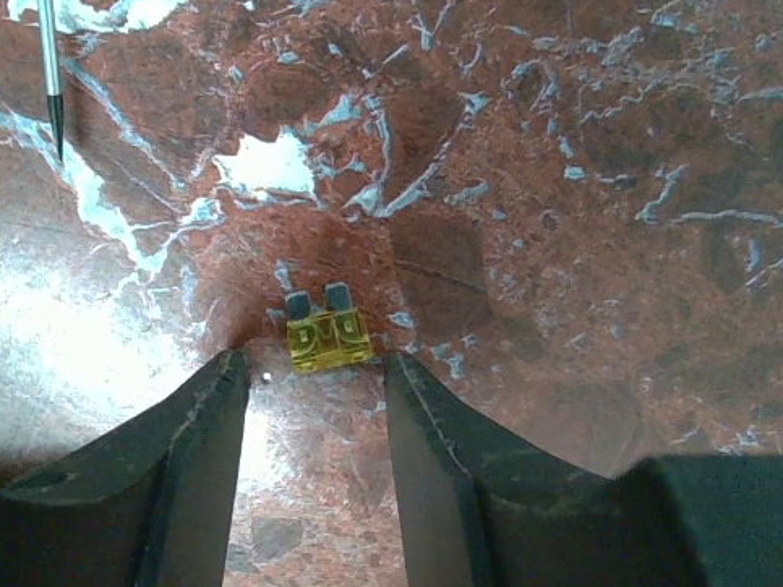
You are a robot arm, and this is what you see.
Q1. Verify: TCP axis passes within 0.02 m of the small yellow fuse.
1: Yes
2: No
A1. 1

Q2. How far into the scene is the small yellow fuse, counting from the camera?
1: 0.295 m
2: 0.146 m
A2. 2

